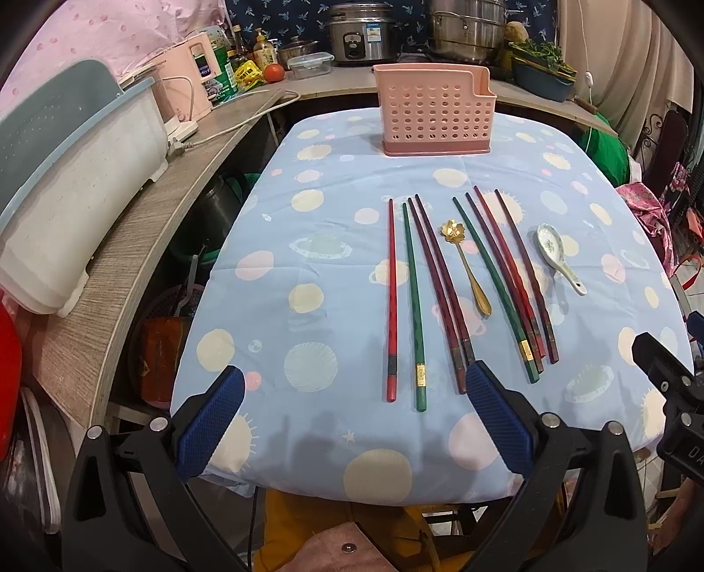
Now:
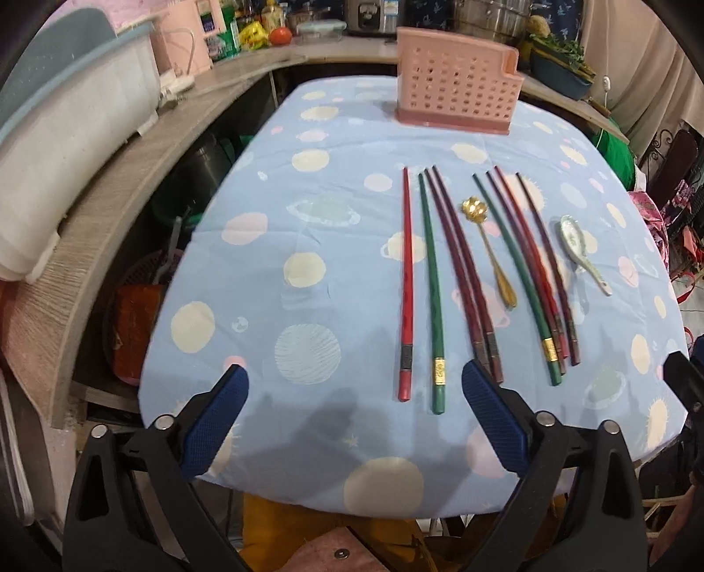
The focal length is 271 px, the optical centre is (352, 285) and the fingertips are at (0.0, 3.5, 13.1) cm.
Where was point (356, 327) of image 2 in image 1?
[350, 342]
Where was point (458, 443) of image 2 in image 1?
[441, 437]
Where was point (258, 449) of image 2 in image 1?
[271, 448]
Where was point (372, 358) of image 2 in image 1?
[364, 368]
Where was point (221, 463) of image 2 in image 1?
[242, 461]
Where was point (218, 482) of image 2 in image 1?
[238, 479]
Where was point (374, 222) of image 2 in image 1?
[363, 253]
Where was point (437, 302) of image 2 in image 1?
[418, 317]
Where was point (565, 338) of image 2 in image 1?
[542, 339]
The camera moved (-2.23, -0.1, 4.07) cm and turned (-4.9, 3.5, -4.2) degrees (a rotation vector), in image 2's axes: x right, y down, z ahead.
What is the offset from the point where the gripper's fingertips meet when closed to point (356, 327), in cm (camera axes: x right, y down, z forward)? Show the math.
In image 1: (350, 342)
Lens distortion: small
Without the rotation = (350, 342) rotated by (4.9, -3.5, 4.2) degrees = (330, 317)
Shift in x = 330 - 356 = -26 px
Pixels from centre = 330 - 352 = -22 px
Depth = (focal length * move right - pixels from centre * move ahead) / shift = (271 * (-2.23) - (-22) * 4.07) / (-26) = (-604.33 - (-89.54)) / (-26) = -514.79 / (-26) = 19.8 cm
Right of the camera = (x - centre x) * depth / focal length = (356 - 352) * 19.8 / 271 = 0.3 cm
Down from the camera = (y - centre y) * depth / focal length = (327 - 285) * 19.8 / 271 = 3.1 cm
From the fingertips = (right, down, depth) - fingertips = (0.3, 3.1, 19.8) - (0.0, 3.5, 13.1) = (0.3, -0.4, 6.7) cm
Between the fingers? no
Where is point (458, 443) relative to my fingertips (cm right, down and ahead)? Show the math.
In image 1: (441, 437)
Lens distortion: too large to triangulate
Depth by eye: about 15.1 cm
Right of the camera: about 7.2 cm
Down from the camera: about 10.8 cm
From the fingertips = (right, down, depth) - fingertips = (7.2, 10.8, 15.1) - (0.0, 3.5, 13.1) = (7.2, 7.3, 2.0) cm
Between the fingers? no
